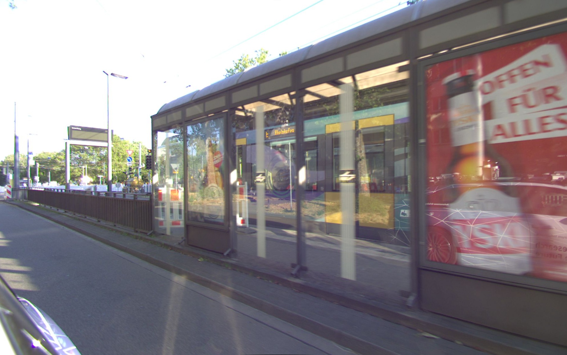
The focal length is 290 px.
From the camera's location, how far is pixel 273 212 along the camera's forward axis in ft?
24.7

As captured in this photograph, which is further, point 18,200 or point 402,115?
point 18,200

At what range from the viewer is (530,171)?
7.10 feet

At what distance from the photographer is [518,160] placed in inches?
86.9

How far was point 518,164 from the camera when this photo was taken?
7.25 feet

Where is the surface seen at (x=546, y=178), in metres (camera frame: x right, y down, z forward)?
(1.91, 0.01, 2.10)

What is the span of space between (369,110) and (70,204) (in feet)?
37.3

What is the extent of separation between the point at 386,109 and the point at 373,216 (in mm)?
1998

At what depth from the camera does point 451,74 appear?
2529mm

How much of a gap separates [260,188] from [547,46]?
3.13 meters

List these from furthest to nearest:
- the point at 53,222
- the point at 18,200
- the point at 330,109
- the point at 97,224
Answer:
1. the point at 18,200
2. the point at 53,222
3. the point at 97,224
4. the point at 330,109

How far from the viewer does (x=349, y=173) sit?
3162 mm

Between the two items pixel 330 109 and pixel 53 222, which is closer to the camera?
pixel 330 109

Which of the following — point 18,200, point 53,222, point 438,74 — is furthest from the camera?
point 18,200

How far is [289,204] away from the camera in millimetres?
7158

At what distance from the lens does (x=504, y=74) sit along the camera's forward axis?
2279 mm

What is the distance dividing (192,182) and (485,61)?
4.50 metres

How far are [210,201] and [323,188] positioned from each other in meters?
2.99

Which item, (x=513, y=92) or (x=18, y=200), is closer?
(x=513, y=92)

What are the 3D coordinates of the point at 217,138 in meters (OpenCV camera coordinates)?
(-1.00, -0.60, 4.77)

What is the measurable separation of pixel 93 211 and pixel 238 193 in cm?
698

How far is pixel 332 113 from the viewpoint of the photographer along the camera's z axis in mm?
5164

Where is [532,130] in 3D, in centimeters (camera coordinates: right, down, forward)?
(184, -33, 214)
